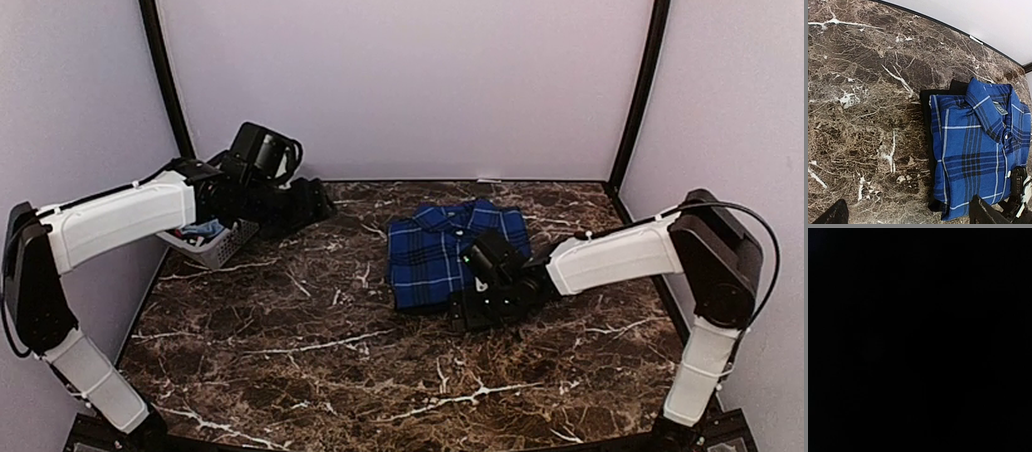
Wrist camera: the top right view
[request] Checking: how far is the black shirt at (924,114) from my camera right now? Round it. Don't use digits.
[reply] Thirty-three centimetres.
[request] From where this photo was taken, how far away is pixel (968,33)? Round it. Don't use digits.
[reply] Fifty-two centimetres.
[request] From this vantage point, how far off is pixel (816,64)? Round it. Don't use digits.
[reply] Twenty-five centimetres.
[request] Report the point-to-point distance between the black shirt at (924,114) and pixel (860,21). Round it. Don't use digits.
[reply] Twenty-three centimetres.
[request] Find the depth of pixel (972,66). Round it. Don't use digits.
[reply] Forty-six centimetres.
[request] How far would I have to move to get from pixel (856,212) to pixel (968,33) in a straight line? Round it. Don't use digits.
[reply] Fifty-six centimetres.
